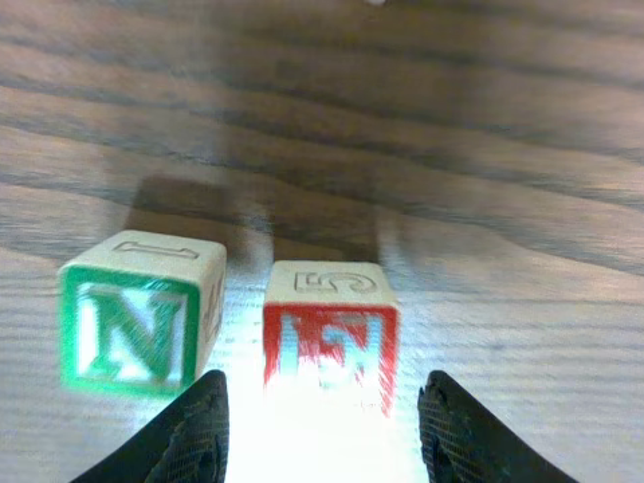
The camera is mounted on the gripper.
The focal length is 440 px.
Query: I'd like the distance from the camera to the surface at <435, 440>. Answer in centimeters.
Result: 8 centimeters
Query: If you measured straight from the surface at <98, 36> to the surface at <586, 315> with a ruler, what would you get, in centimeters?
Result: 15 centimeters
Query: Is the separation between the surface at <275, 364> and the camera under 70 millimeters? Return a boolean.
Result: false
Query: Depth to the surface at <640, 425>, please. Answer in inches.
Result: 6 inches
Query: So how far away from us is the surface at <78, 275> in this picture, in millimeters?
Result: 90 millimeters
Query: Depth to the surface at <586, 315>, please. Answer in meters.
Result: 0.13 meters
